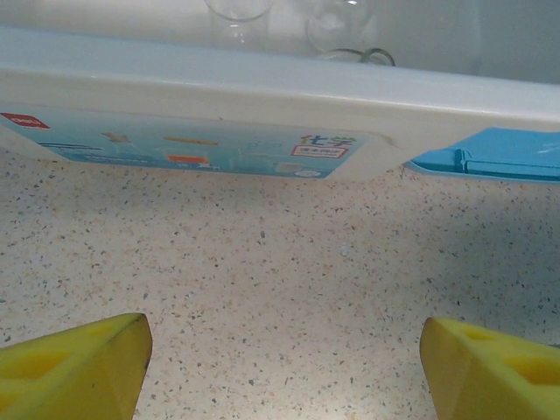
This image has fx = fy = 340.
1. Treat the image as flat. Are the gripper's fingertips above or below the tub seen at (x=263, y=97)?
In the image, the gripper's fingertips are below the tub seen at (x=263, y=97).
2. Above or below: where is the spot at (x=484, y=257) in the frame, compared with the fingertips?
The spot at (x=484, y=257) appears above the fingertips in the frame.
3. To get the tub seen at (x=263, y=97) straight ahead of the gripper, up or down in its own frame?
Go up.
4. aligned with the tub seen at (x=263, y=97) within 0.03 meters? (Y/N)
N.
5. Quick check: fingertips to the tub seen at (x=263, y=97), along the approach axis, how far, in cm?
3.5 centimeters along the approach axis.
